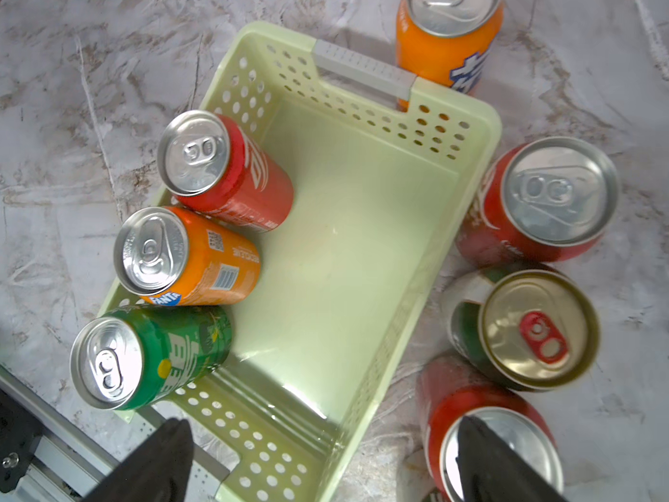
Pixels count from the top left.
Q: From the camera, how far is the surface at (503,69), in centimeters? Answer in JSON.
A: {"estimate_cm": 29.7}
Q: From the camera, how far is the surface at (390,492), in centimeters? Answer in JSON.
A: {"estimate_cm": 27.3}
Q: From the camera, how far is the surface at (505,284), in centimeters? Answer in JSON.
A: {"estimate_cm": 17.1}
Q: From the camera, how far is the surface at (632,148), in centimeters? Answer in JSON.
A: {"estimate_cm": 27.1}
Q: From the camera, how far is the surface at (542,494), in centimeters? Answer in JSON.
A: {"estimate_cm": 6.8}
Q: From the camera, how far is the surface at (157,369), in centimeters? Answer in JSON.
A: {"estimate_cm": 20.6}
